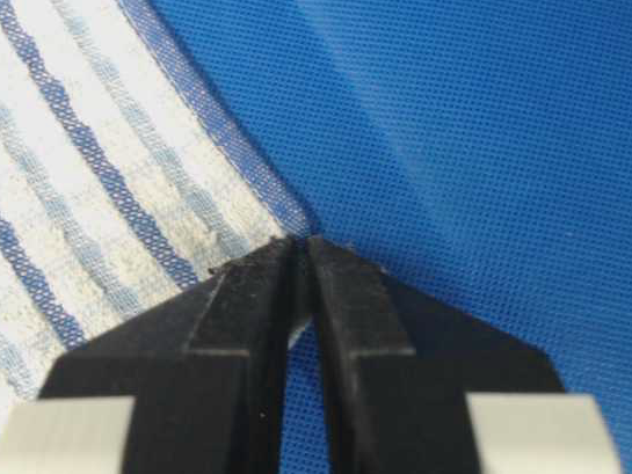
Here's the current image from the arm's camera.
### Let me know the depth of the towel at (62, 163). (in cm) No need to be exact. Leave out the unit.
15

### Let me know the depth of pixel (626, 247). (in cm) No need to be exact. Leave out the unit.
15

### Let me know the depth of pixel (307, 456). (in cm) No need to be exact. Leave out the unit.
17

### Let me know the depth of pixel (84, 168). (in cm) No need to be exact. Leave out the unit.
15

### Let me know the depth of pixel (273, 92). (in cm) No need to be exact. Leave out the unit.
15

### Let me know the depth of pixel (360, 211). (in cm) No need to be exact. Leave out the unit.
15

